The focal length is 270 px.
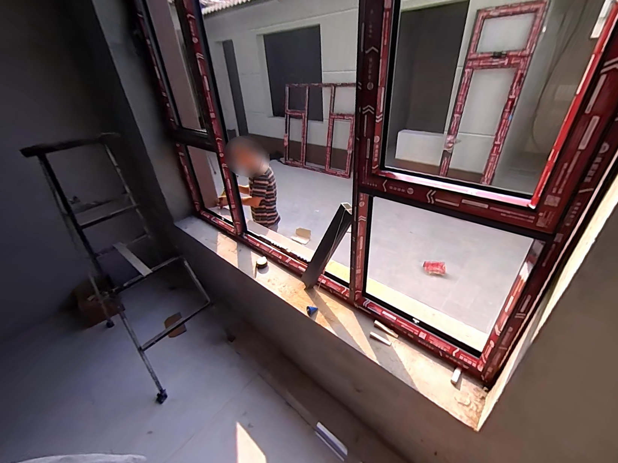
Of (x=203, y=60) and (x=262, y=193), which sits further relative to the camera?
(x=262, y=193)

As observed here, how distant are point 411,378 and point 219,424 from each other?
44.76 inches

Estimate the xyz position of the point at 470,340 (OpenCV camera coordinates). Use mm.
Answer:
(741, 501, 1236)

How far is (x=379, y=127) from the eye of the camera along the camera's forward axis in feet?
3.044

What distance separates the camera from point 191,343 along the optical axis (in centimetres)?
181.2

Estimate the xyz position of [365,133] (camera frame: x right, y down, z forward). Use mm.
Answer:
(200, -350, 959)

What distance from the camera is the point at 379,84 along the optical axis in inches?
33.64

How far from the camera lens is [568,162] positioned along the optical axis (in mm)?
631

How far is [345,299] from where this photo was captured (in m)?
1.425

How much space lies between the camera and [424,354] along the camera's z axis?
116.9 centimetres

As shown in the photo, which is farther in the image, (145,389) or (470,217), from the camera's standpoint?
(145,389)

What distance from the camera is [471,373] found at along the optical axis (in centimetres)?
107.4

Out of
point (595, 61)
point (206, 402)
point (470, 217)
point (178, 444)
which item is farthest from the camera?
point (206, 402)

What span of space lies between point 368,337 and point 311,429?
27.90 inches

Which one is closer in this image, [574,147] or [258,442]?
[574,147]

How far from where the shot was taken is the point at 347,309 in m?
1.405

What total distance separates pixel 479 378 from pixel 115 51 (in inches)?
110.28

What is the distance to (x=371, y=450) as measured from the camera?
54.72 inches

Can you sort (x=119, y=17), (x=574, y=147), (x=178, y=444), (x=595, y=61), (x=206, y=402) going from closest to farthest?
(x=595, y=61) → (x=574, y=147) → (x=178, y=444) → (x=206, y=402) → (x=119, y=17)

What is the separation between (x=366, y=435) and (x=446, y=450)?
45.9cm

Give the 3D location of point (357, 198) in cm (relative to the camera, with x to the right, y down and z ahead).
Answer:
(19.9, -13.5, 110.9)

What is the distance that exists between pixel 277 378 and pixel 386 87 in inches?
67.41

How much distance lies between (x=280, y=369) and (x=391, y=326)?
874 mm
